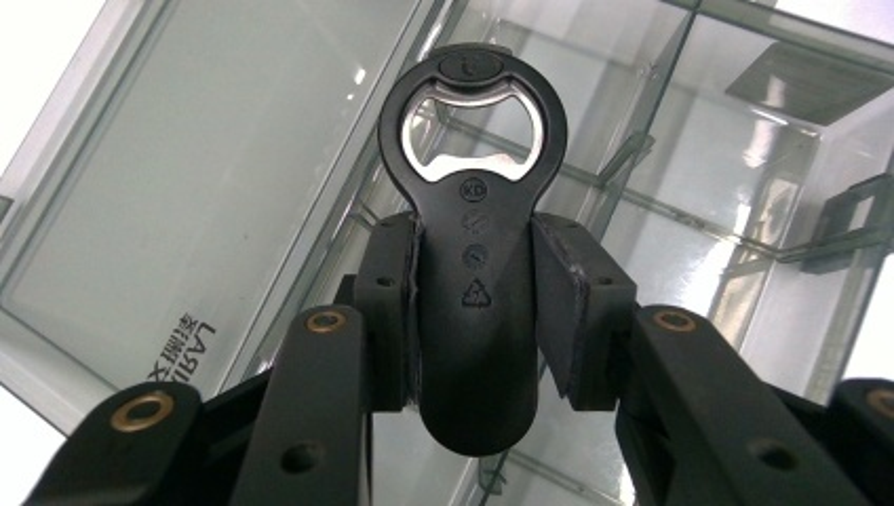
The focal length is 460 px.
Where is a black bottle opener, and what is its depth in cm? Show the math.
Location: (473, 195)
Edge pixels: (460, 45), (517, 439)
Size in pixels = sqrt((517 - 460)**2 + (439 - 45)**2) = 398 px
Physical size ~ 8.4 cm
Depth = focal length * physical size / size in pixels = 460 * 8.4 / 398 = 9.7 cm
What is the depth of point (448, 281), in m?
0.089
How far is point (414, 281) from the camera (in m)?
0.085
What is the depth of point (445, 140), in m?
0.170
